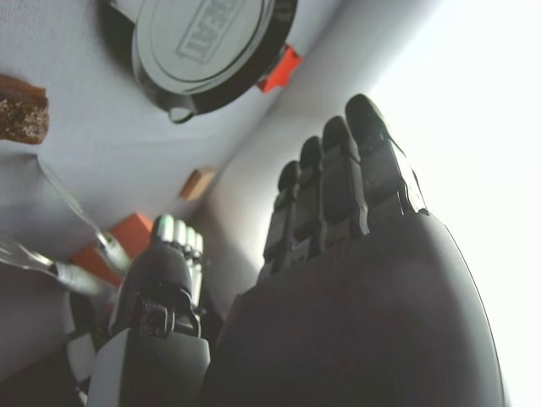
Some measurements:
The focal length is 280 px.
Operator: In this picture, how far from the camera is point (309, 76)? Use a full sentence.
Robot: The distance from the camera to point (309, 76) is 39.8 cm.
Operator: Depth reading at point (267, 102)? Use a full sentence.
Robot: Point (267, 102) is at a depth of 40.2 cm.
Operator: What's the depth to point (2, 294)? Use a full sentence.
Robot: Seen from the camera, point (2, 294) lies at a depth of 32.8 cm.
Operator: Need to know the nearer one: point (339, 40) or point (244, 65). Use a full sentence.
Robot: The nearer to the camera, of point (339, 40) and point (244, 65), is point (244, 65).
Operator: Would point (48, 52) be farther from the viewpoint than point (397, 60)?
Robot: No.
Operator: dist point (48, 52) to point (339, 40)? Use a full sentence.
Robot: The 3D distance between point (48, 52) and point (339, 40) comes to 33.0 cm.
